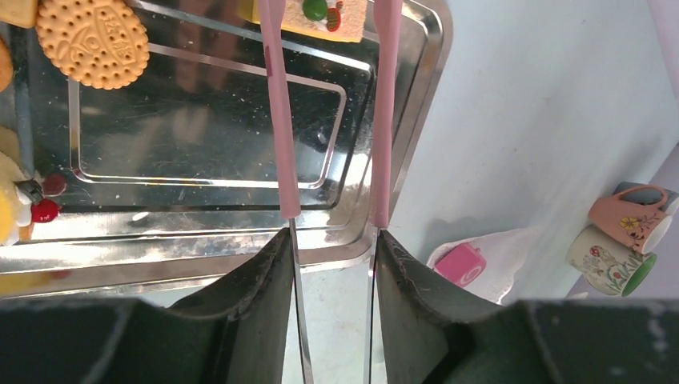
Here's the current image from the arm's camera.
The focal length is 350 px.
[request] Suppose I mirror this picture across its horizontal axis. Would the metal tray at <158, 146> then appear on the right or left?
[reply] left
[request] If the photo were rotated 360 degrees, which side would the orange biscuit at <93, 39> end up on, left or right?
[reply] left
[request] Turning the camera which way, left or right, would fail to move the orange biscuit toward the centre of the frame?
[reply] right
